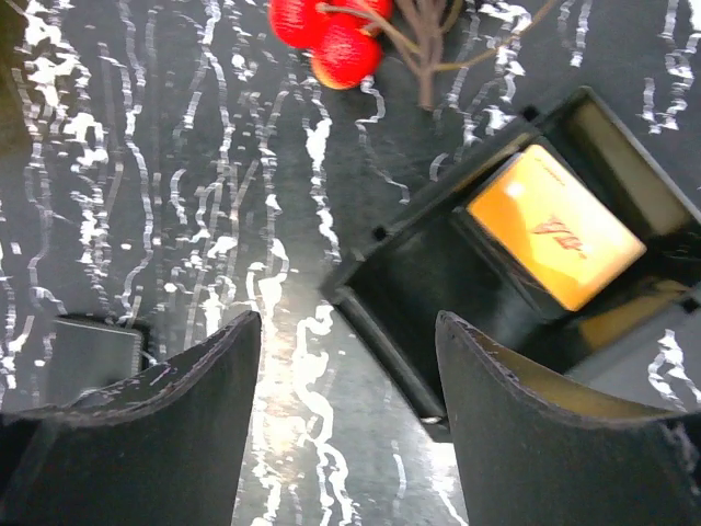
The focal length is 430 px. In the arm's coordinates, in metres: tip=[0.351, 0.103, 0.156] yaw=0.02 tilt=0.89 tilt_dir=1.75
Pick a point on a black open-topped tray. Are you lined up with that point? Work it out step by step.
Black open-topped tray: pixel (424, 265)
Where the gripper would land if it went straight down: (394, 297)
Error right in the picture: about 0.019 m
Error up in the picture: about 0.022 m
Picture right, in the arm's axes = (cos(yaw), sin(yaw)) = (cos(0.02), sin(0.02)) = (1.000, 0.020)
Picture up, in the arm's axes = (-sin(yaw), cos(yaw)) = (-0.020, 1.000)
Move = error right * picture right + error up * picture up = 0.019 * (1.000, 0.020) + 0.022 * (-0.020, 1.000) = (0.019, 0.022) m
Goal = tip + move = (0.351, 0.103) + (0.019, 0.022) = (0.370, 0.125) m
Length of the move = sqrt(0.019^2 + 0.022^2) = 0.029 m
Lined up (within 0.02 m)? 0.029 >= 0.02, so no
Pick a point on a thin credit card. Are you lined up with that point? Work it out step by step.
Thin credit card: pixel (537, 208)
Where the gripper would land if it went straight down: (394, 297)
Error right in the picture: about 0.086 m
Error up in the picture: about 0.053 m
Picture right, in the arm's axes = (cos(yaw), sin(yaw)) = (cos(0.02), sin(0.02)) = (1.000, 0.020)
Picture up, in the arm's axes = (-sin(yaw), cos(yaw)) = (-0.020, 1.000)
Move = error right * picture right + error up * picture up = 0.086 * (1.000, 0.020) + 0.053 * (-0.020, 1.000) = (0.085, 0.055) m
Goal = tip + move = (0.351, 0.103) + (0.085, 0.055) = (0.436, 0.158) m
Length of the move = sqrt(0.085^2 + 0.055^2) = 0.101 m
Lined up (within 0.02 m)? 0.101 >= 0.02, so no
